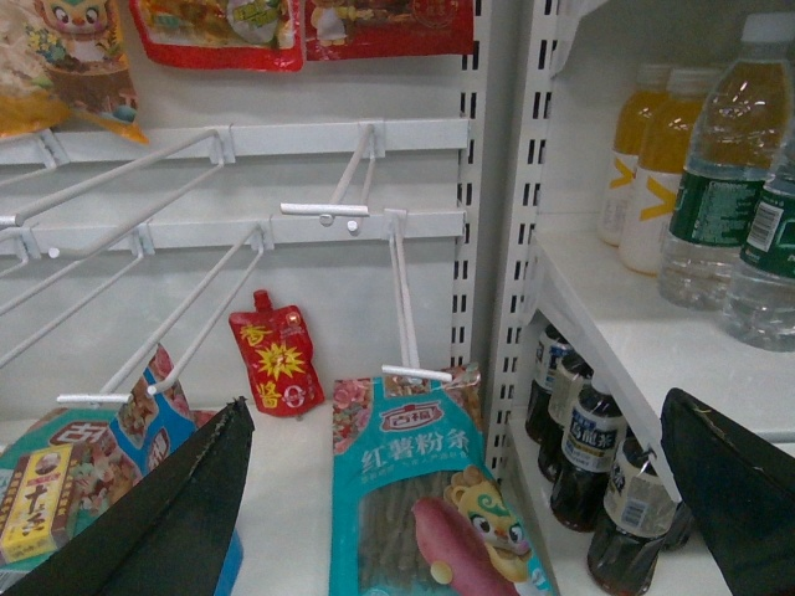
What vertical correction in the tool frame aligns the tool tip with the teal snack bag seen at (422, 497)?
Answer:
down: 34.5 cm
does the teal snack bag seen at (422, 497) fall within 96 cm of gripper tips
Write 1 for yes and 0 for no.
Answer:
1
